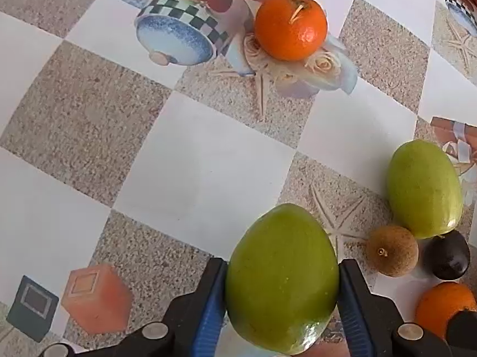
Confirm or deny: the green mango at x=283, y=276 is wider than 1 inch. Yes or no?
Yes.
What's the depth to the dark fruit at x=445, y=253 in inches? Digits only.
6.5
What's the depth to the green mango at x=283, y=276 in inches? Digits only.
4.0
